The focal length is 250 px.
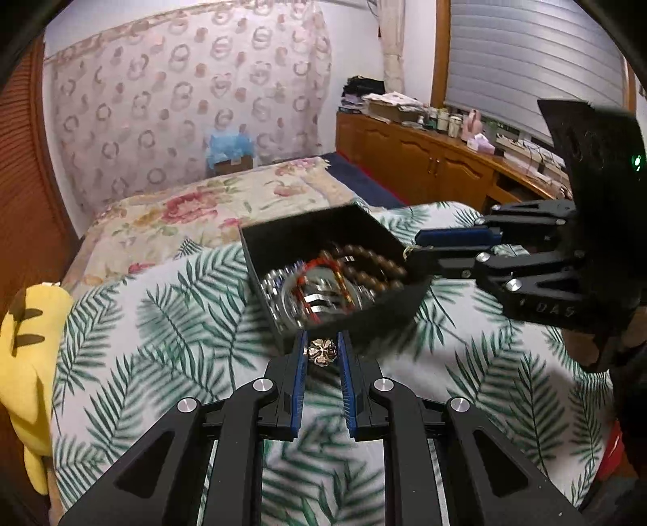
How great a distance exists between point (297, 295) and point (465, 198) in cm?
135.5

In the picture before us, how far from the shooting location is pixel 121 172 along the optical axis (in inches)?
51.60

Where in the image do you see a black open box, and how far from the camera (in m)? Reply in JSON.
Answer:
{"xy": [316, 231], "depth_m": 0.256}

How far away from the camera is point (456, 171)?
1.168 m

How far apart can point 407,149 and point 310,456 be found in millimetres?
1697

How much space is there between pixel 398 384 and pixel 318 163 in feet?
4.644

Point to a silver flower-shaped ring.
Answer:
(322, 351)

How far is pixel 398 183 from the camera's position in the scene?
5.286 feet

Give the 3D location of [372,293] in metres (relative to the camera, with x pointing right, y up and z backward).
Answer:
(0.044, -0.016, -0.221)

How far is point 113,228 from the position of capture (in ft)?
2.557

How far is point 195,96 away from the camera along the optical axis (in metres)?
1.305

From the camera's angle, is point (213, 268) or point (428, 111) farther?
point (428, 111)

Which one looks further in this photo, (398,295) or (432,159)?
(432,159)

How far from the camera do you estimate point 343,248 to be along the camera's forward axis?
266 millimetres

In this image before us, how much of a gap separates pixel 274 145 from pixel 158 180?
3.272 feet

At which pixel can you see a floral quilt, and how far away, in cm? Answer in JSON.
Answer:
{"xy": [227, 202], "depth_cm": 98.1}

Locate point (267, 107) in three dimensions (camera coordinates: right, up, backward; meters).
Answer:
(-0.442, 1.330, -1.619)

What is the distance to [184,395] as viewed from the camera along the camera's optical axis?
158 millimetres

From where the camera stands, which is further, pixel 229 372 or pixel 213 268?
pixel 213 268

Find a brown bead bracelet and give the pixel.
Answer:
(372, 263)

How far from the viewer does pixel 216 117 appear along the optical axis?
150.0cm
